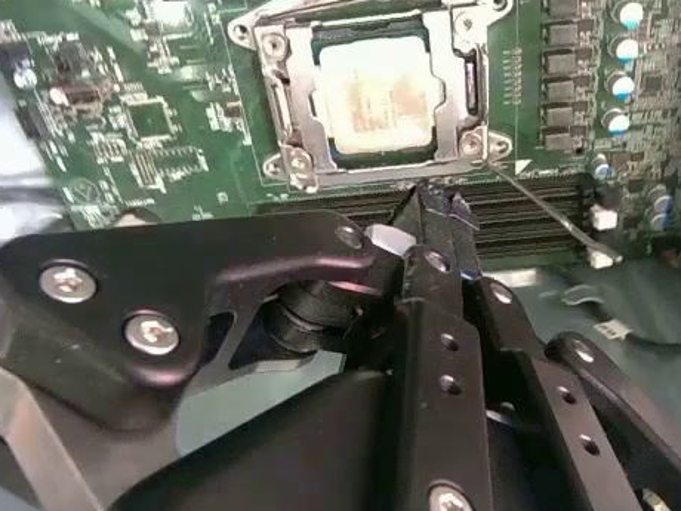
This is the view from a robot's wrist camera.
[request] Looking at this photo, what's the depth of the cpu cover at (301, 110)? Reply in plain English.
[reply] That's 22.6 cm.
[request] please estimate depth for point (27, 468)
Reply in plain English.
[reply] The depth is 7.3 cm.
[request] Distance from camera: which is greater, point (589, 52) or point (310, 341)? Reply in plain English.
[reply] That would be point (589, 52).
